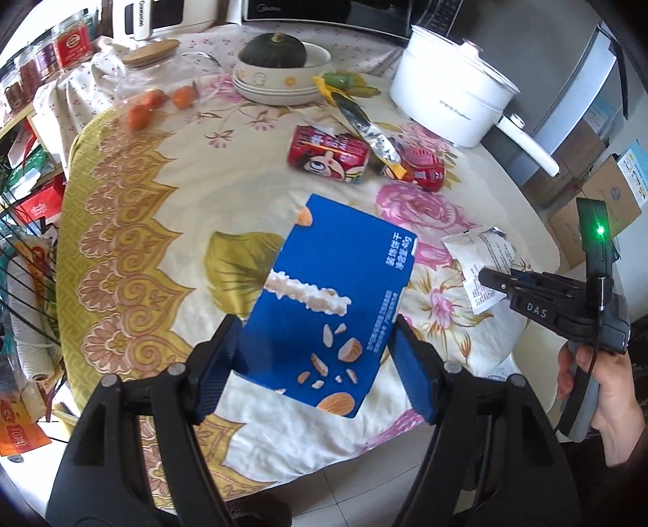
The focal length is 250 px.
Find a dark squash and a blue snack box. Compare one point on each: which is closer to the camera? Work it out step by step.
Dark squash: pixel (271, 53), depth ≈ 26.1 cm
Blue snack box: pixel (328, 300), depth ≈ 10.0 cm
Depths: 10.0 < 26.1
Closer to the camera: blue snack box
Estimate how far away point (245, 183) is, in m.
0.257
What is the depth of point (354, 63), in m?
0.440
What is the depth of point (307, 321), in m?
0.098
